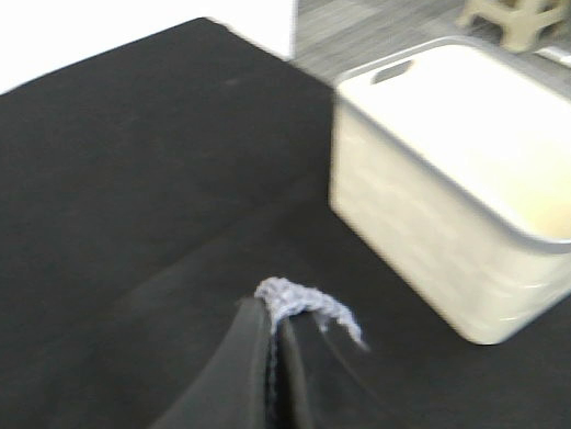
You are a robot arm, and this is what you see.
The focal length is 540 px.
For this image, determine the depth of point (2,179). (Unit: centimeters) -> 84.2 cm.
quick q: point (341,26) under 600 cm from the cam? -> Yes.
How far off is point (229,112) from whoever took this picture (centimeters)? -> 99.1 cm.
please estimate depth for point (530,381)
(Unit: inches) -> 25.6 in.
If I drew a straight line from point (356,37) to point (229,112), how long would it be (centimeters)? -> 223.9 cm.
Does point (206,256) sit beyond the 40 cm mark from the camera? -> Yes.
